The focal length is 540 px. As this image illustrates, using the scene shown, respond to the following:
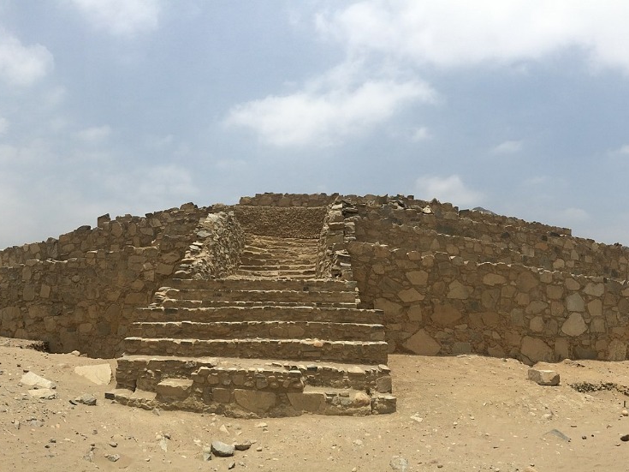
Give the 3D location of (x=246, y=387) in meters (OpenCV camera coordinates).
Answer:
(-0.78, 1.76, 6.24)

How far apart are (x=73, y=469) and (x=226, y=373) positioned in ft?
6.72

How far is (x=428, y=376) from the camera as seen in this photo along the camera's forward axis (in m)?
7.62

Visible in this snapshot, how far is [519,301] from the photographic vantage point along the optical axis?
9.03 metres

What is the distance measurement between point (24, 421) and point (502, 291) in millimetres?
7152

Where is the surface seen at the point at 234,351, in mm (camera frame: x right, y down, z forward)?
(-1040, 1514, 7034)

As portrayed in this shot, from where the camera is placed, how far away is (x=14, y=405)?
220 inches

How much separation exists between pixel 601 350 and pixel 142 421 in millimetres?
7574

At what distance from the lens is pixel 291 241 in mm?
14520

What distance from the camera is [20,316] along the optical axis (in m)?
10.7

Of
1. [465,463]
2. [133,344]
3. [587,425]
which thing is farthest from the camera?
[133,344]

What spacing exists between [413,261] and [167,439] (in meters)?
5.17

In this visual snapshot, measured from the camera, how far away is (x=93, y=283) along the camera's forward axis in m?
10.3

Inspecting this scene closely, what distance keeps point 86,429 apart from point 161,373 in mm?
1373

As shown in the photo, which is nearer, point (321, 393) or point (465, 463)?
point (465, 463)

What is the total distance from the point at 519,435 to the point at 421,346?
321 centimetres

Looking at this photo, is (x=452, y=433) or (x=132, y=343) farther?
(x=132, y=343)

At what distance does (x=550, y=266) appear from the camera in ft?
47.5

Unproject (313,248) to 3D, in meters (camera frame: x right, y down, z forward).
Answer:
(-0.02, 0.33, 13.53)

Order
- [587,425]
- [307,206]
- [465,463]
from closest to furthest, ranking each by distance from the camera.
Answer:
[465,463], [587,425], [307,206]

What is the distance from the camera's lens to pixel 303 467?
490 cm

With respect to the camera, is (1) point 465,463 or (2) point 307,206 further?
(2) point 307,206

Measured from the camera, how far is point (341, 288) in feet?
28.4
